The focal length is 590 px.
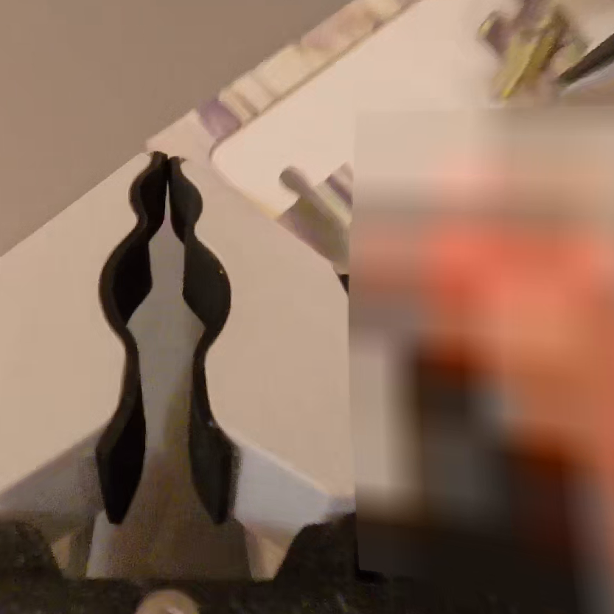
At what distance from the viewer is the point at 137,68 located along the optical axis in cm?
17.6

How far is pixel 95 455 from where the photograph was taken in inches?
2.68

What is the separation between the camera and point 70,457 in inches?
2.62

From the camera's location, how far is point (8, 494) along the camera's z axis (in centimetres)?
6.2

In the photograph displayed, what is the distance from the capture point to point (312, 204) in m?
0.183

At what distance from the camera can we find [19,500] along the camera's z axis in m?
0.062

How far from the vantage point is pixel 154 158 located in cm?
12.1
